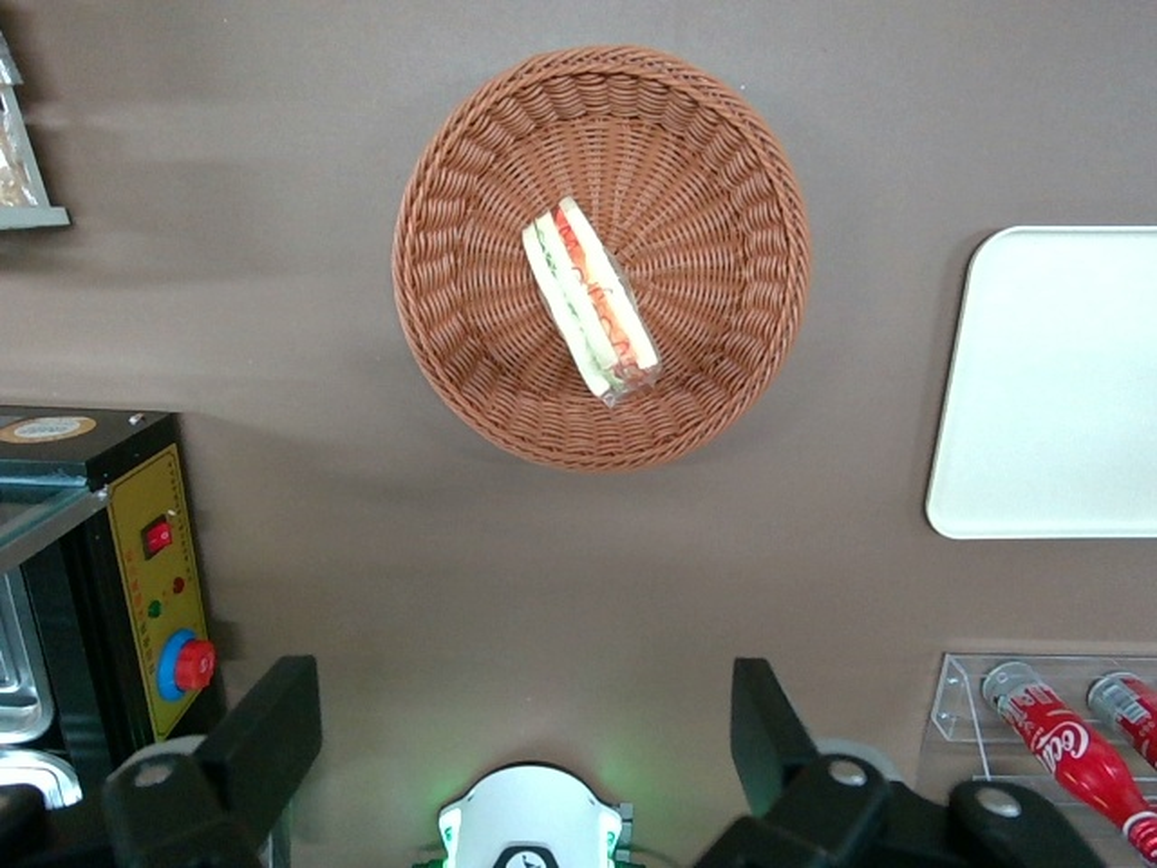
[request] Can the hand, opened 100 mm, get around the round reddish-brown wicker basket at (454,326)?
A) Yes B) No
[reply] B)
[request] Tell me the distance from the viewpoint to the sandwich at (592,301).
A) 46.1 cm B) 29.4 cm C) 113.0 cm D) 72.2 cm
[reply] A)
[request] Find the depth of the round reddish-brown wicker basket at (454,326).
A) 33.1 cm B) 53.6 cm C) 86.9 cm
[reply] B)
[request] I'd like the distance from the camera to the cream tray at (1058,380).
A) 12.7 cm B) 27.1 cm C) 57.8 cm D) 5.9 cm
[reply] C)
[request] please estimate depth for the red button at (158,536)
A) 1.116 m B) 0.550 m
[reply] B)
